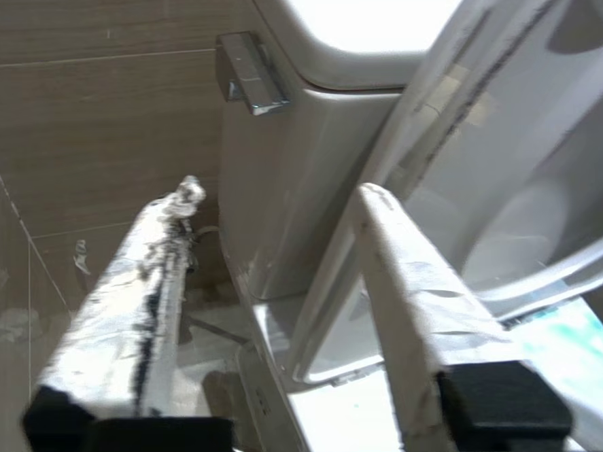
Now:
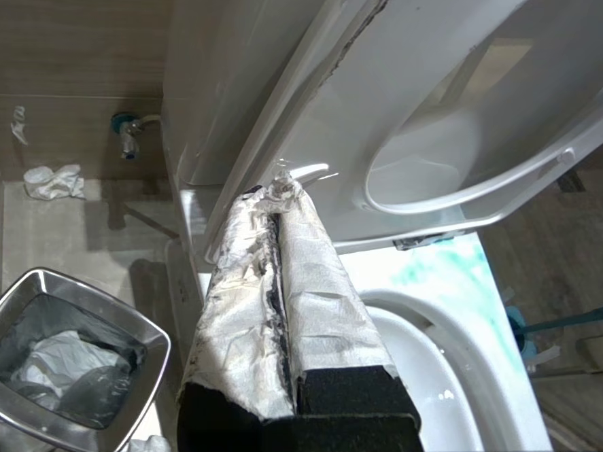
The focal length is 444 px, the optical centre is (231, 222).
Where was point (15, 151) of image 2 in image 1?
[79, 282]
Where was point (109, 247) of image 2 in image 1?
[179, 364]
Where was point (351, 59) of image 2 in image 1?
[433, 166]
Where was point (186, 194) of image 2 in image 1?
[259, 309]
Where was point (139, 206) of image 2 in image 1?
[202, 316]
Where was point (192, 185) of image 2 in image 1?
[265, 299]
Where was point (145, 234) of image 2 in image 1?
[212, 344]
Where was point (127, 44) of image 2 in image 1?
[176, 167]
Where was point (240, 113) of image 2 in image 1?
[309, 225]
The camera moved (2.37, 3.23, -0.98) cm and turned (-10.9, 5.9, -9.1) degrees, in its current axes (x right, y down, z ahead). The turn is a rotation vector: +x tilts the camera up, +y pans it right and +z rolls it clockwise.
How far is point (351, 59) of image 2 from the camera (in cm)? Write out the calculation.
Same point in image 1: (433, 166)
Lens distortion: small
With the camera's turn undone = (433, 166) rotated by (10.9, -5.9, 9.1) degrees = (399, 111)
Parallax in y = 111 - 59 = 52 px
Pixels from centre = 111 - 222 = -111 px
Depth = (focal length * move down - pixels from centre * move ahead) / parallax = (444 * 3.23 - (-111) * (-0.98)) / 52 = (1434.12 - 108.78) / 52 = 1325.34 / 52 = 25.5 cm
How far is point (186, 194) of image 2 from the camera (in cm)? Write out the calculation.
Same point in image 1: (259, 309)
Lens distortion: small
With the camera's turn undone = (259, 309) rotated by (10.9, -5.9, 9.1) degrees = (206, 223)
Parallax in y = 223 - 194 = 29 px
Pixels from centre = 223 - 222 = 1 px
Depth = (focal length * move down - pixels from centre * move ahead) / parallax = (444 * 3.23 - 1 * (-0.98)) / 29 = (1434.12 - (-0.98)) / 29 = 1435.1 / 29 = 49.5 cm
